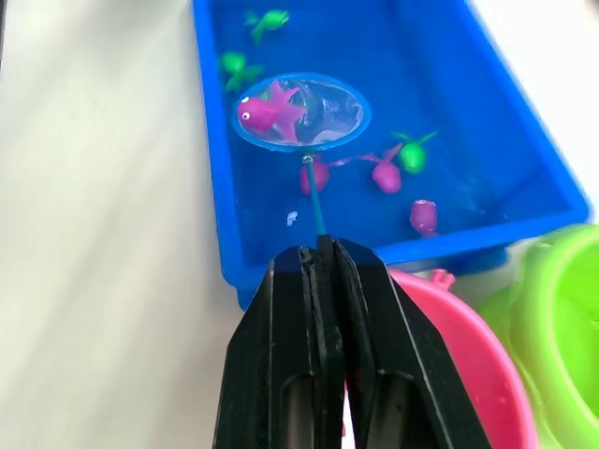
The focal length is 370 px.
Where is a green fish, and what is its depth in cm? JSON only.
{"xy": [231, 61], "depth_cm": 31.2}
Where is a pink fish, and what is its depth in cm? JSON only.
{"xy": [258, 114], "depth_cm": 20.5}
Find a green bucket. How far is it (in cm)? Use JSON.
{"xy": [544, 317], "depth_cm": 16.5}
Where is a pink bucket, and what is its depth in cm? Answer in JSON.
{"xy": [488, 371], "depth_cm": 16.1}
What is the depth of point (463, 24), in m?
0.262
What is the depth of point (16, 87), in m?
0.305
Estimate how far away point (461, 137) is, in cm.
27.2
